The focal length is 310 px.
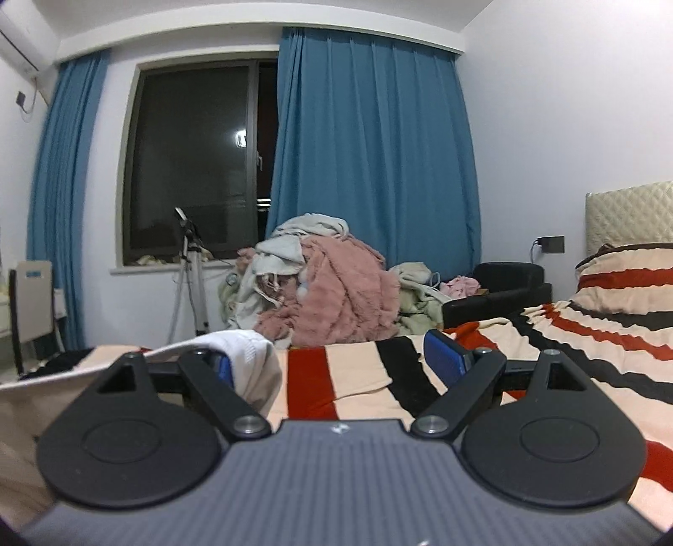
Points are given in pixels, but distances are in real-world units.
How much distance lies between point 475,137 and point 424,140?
41.2cm

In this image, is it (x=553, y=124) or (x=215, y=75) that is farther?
(x=215, y=75)

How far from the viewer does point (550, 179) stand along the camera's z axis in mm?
1395

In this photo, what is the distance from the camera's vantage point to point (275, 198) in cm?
174.3

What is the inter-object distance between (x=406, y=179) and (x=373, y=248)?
0.503 meters

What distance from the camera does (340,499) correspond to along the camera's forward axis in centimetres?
4.0

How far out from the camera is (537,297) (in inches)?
54.33

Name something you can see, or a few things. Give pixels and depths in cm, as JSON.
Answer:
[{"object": "striped bed", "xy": [358, 373], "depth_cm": 61.6}]

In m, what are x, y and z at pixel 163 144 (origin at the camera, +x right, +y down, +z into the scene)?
(-1.189, -0.778, 1.741)

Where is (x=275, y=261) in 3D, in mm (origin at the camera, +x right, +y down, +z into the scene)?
(-289, 5, 1346)

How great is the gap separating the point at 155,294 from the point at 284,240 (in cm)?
93.5

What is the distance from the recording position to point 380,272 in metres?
1.406

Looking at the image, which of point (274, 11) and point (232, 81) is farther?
point (232, 81)

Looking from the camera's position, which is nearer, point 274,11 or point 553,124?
point 553,124

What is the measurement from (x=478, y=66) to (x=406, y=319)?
1.843 m

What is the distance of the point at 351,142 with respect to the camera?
1.874m

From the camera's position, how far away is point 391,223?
6.267 ft

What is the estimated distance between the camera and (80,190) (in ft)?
4.792
